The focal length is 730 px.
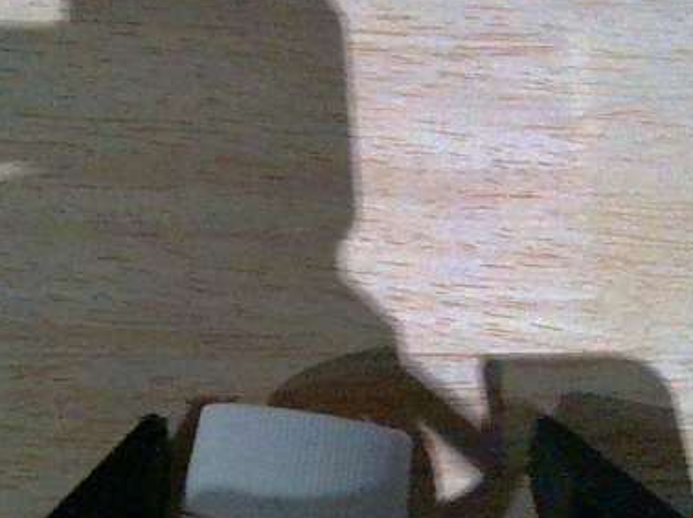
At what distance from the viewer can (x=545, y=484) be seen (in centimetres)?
9.7

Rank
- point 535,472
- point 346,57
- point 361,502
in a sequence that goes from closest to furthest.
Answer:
point 361,502
point 535,472
point 346,57

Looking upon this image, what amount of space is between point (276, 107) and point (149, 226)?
29mm

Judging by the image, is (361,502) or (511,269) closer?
(361,502)

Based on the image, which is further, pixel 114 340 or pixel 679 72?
pixel 679 72

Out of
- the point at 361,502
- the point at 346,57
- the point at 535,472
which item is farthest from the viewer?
the point at 346,57

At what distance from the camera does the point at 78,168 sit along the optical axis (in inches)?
4.47

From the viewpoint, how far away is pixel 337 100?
0.123 meters

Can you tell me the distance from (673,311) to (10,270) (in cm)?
10.2

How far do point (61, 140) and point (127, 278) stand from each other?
26mm

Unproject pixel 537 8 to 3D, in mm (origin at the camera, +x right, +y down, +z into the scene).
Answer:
(33, -44, 133)

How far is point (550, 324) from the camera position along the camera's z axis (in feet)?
0.375

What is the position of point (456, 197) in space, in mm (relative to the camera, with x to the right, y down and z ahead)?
(17, -10, 119)

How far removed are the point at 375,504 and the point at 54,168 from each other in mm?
73

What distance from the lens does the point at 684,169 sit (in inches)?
4.94

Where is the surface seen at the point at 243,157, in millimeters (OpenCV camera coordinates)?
(-17, -16, 117)

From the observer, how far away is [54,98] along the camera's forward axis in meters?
0.117

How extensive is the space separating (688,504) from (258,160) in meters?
0.082

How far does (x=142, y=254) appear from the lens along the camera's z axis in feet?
0.362

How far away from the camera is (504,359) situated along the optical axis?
0.112 meters

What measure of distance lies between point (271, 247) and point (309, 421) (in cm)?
3.8

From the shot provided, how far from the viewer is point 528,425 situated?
0.109 metres
